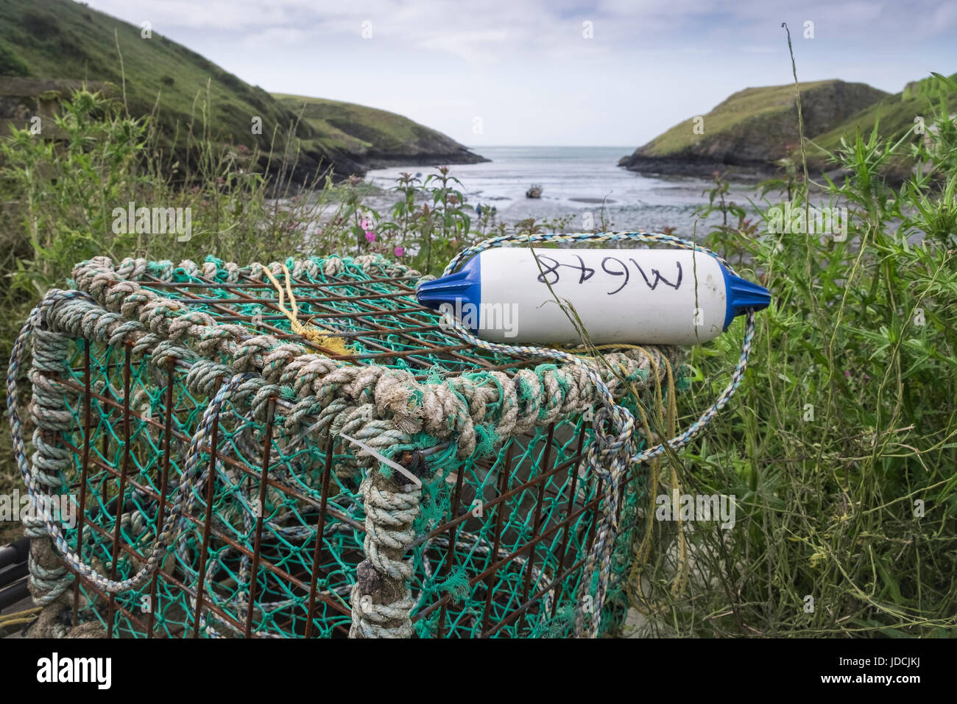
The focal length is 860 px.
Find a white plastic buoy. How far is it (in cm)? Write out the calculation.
Pixel: (592, 296)
Opposite edges: (417, 293), (768, 296)
Apparent span = √((768 − 417)² + (296 − 293)²) = 351 px
True span ≈ 36.5 cm
Depth = focal length × true span / apparent span = 860 × 36.5 / 351 = 89.4 cm
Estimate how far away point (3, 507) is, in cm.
132.2
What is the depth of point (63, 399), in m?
1.031
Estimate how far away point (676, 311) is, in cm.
90.7
